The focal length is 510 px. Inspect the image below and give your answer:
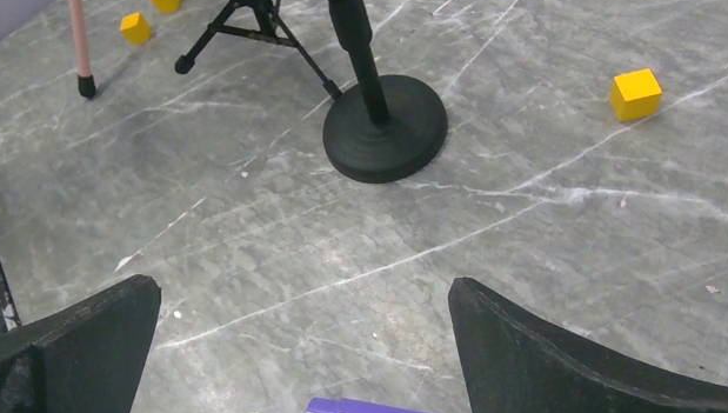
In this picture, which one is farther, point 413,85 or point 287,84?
point 287,84

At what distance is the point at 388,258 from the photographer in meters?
0.401

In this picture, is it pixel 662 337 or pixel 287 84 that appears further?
pixel 287 84

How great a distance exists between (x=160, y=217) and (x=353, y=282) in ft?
0.687

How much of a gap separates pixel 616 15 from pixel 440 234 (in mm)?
256

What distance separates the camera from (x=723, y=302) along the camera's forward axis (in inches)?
13.19

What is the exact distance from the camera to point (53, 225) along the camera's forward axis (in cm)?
50.5

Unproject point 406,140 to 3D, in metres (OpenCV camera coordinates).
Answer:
(0.034, -0.055, 0.434)

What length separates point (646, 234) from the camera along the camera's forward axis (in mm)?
367

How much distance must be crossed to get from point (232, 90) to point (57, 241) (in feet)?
0.785

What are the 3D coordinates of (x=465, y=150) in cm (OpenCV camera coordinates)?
(8.3, -4.7, 43.4)

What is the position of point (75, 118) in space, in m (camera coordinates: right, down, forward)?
(-0.344, -0.106, 0.582)

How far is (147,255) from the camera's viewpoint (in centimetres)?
45.7

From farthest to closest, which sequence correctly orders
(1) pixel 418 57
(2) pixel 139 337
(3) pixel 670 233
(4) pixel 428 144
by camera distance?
(1) pixel 418 57
(4) pixel 428 144
(3) pixel 670 233
(2) pixel 139 337

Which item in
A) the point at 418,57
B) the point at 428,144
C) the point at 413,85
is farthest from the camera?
the point at 418,57

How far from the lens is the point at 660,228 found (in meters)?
0.367

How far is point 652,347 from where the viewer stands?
1.086 ft

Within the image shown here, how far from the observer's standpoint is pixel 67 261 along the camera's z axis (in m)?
0.476

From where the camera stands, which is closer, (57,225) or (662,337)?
(662,337)

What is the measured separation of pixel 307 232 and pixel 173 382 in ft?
0.532

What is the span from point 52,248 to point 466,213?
0.405 metres

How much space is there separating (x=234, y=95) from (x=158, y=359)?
278mm

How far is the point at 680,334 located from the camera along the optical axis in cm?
33.1
